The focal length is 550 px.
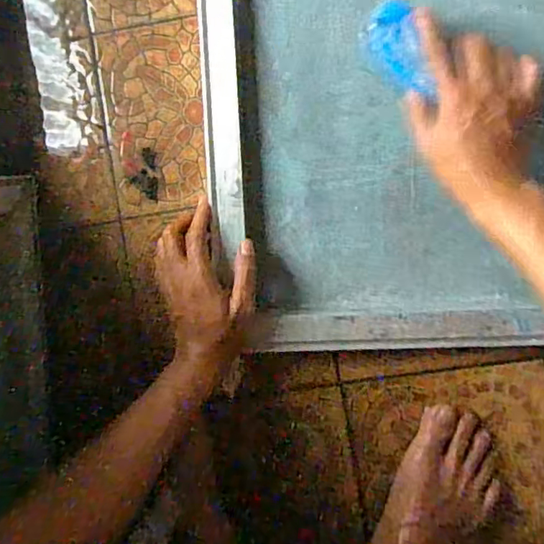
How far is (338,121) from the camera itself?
21.05 inches

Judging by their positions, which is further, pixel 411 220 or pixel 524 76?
pixel 411 220

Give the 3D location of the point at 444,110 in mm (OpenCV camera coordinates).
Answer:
(144, -138, 446)

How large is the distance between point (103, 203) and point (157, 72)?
0.489 ft

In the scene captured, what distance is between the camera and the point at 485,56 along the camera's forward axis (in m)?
0.446

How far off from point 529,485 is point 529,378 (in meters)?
0.098

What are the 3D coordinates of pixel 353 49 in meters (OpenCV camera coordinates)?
(0.082, -0.226, 0.519)

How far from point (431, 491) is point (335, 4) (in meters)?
0.473

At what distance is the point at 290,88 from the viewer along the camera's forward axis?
0.529 meters

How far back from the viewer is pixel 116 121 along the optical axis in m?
0.548

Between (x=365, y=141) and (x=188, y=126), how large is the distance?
0.594 feet

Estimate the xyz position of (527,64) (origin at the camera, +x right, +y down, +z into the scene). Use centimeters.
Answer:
(21.6, -17.9, 44.7)

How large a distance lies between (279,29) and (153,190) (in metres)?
0.211

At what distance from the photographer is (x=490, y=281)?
55.1cm

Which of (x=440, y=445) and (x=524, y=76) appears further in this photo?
(x=440, y=445)

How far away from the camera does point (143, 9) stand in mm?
525

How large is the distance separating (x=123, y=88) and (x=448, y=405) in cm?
45.2

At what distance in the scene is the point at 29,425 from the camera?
530mm

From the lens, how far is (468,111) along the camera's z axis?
0.435 metres

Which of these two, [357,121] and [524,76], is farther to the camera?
[357,121]

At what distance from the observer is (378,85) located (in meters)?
0.521
